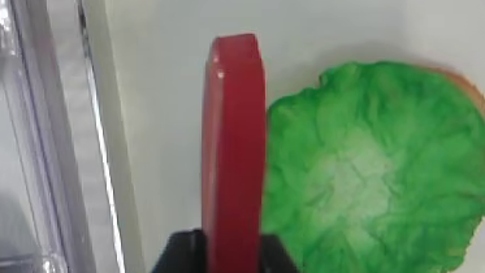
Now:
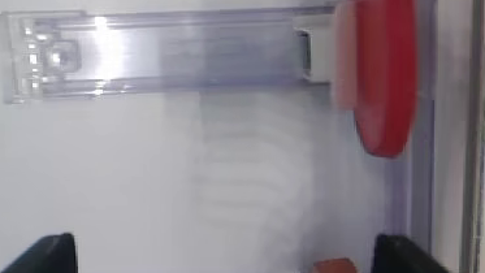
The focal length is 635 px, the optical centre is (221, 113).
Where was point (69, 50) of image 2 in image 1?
out of view
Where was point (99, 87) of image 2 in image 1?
out of view
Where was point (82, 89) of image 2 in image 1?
out of view
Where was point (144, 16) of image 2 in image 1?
out of view
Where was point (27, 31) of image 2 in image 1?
out of view
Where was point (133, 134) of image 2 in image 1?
out of view
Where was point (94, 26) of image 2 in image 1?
out of view
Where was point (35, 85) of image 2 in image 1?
out of view
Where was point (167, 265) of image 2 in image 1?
out of view
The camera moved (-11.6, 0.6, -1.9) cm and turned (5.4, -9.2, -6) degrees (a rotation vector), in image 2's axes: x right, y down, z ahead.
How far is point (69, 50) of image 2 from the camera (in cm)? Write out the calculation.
Same point in image 1: out of view, so can't triangulate
Estimated depth ≈ 27.8 cm
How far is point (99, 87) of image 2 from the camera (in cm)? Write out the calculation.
Same point in image 1: out of view, so can't triangulate
Estimated depth ≈ 28.2 cm
